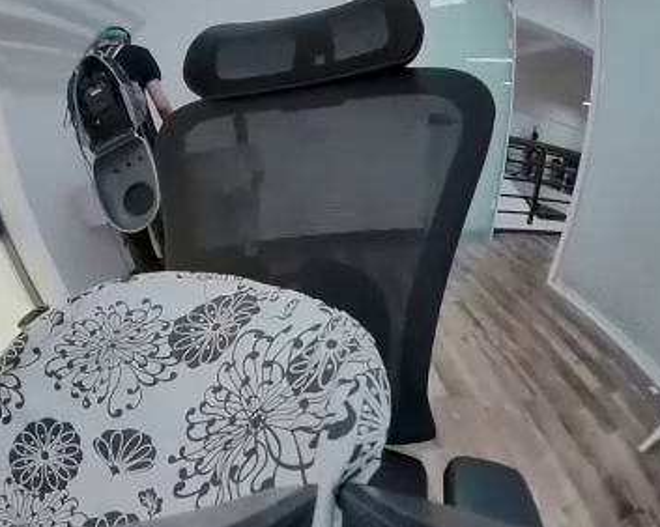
In the real scene, the spot at column 543, row 251 and the cushion seen at column 176, row 393 are separated by 302.1 centimetres, point to point.
In the real scene, the spot at column 576, row 290 and the spot at column 444, row 466 are separated by 158.4 centimetres, point to point.
In the real scene, the spot at column 539, row 238 and the spot at column 210, row 240 are separated by 328.7 centimetres, point to point.
In the real scene, the spot at column 545, row 191 and the spot at column 408, row 380 are separated by 357.7 centimetres, point to point.
